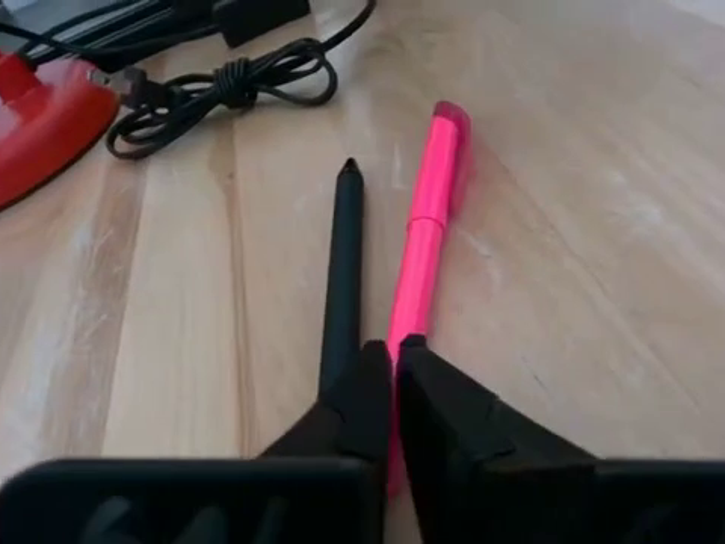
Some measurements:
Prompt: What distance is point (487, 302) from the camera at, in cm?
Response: 12.8 cm

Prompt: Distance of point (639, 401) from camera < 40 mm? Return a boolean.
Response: False

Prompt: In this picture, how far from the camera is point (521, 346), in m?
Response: 0.117 m

